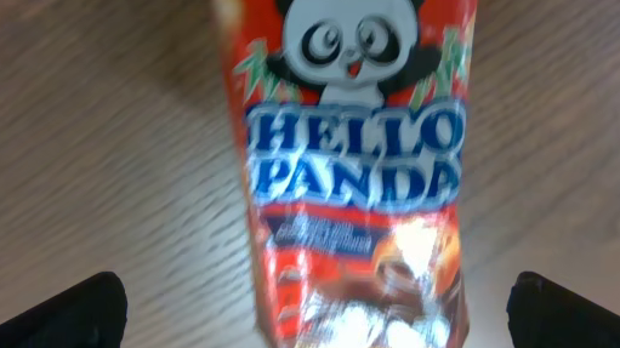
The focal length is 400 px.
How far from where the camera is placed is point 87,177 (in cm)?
14.8

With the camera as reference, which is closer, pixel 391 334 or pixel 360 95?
pixel 360 95

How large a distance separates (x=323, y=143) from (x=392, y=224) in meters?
0.027

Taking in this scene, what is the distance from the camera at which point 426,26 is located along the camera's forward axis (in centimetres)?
8.0

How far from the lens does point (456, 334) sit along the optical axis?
11.7 cm

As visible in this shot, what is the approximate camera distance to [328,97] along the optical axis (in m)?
0.089

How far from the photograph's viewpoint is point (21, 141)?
0.466 feet

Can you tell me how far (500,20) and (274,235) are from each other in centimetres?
10.1

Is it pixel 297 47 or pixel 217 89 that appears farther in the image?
pixel 217 89

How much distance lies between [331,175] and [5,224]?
5.47 inches

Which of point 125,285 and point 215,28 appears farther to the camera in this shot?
point 125,285

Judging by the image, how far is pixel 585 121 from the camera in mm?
140

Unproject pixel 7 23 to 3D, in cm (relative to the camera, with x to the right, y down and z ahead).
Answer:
(-9.8, -4.9, 12.7)

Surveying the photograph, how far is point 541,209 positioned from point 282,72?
0.123m

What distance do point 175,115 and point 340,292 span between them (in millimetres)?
82

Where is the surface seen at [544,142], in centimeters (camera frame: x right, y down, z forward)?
(8.7, -1.2, 14.3)

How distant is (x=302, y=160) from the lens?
0.096 m

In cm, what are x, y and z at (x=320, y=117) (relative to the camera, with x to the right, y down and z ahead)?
(0.3, -1.3, 9.1)

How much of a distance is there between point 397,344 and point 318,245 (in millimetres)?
41

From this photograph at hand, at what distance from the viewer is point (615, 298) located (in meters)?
0.171

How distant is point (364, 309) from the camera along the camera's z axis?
0.113 meters

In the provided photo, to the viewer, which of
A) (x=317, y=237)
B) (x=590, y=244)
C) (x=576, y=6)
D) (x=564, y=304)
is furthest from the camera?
(x=590, y=244)

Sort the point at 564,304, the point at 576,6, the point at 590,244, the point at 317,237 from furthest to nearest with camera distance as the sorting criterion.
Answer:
the point at 590,244 > the point at 576,6 > the point at 317,237 > the point at 564,304
